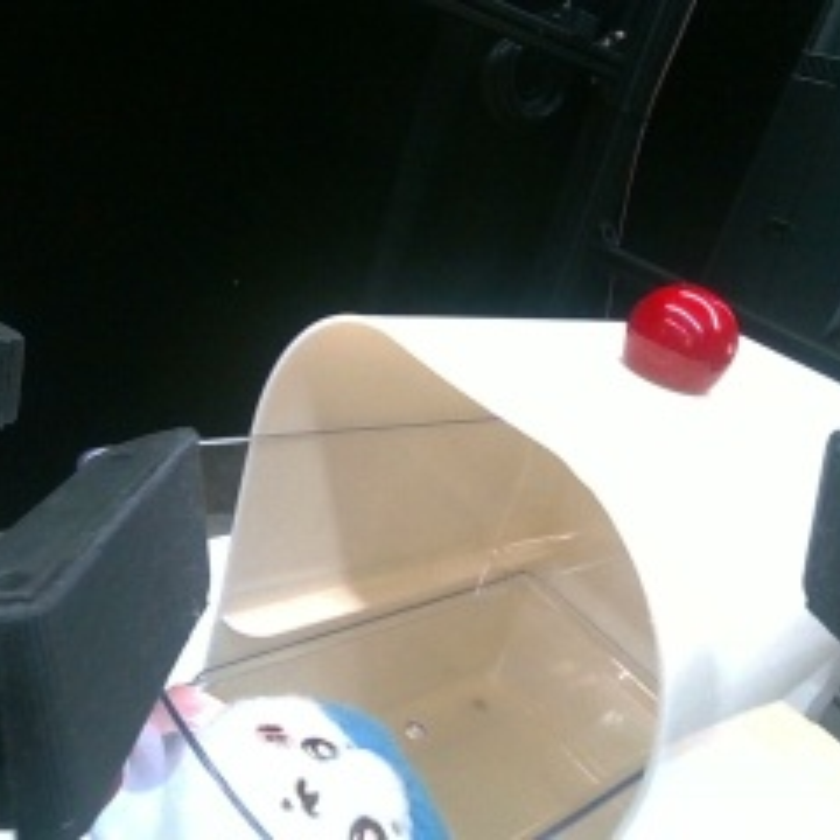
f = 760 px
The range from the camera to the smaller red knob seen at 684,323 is 172 mm.
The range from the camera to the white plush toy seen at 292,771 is 144 mm.
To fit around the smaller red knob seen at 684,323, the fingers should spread 24 mm.
